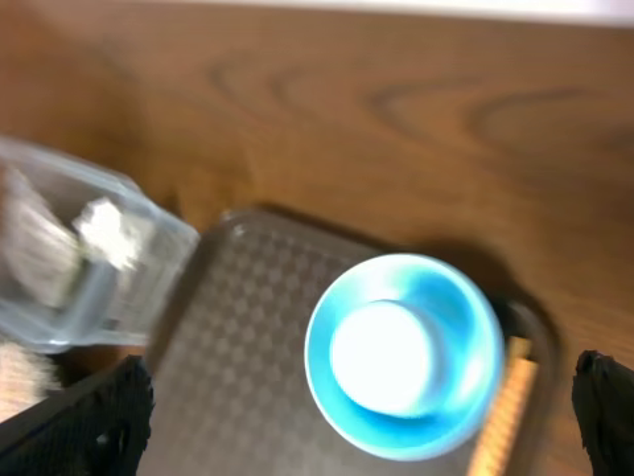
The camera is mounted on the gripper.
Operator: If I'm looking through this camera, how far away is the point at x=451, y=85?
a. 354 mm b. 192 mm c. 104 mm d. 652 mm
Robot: a.
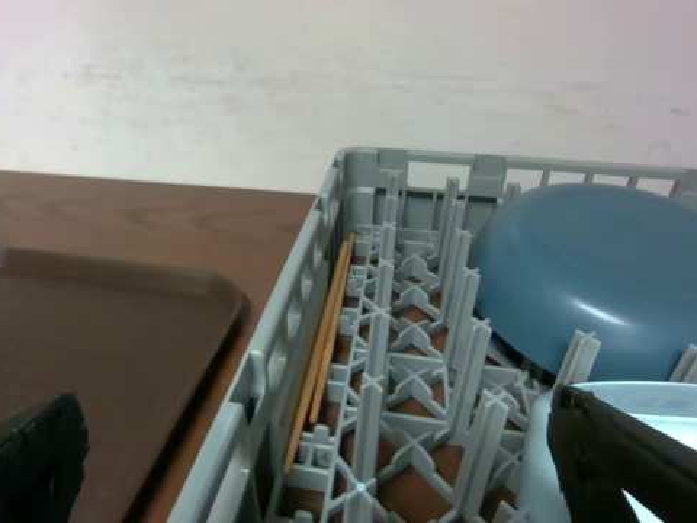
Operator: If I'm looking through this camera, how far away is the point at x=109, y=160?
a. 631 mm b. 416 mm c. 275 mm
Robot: a.
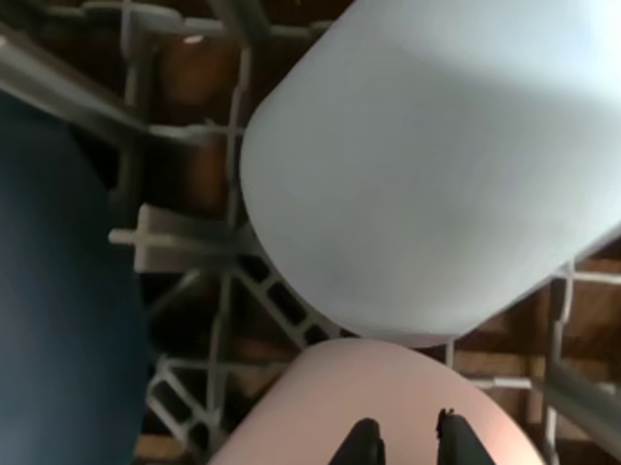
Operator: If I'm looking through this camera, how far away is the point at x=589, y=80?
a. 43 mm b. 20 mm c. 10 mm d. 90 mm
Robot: d.
